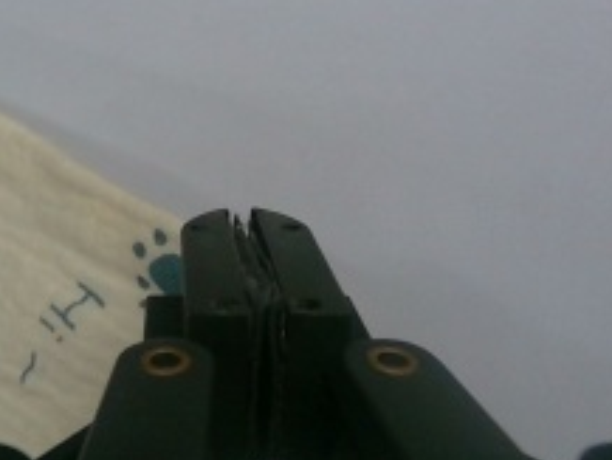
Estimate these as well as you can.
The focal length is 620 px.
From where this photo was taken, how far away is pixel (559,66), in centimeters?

21.7 cm.

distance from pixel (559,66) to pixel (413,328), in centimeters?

~11.0 cm

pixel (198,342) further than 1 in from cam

Yes.

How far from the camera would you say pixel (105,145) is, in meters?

Somewhere near 0.186 m.

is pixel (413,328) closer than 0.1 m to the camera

No.

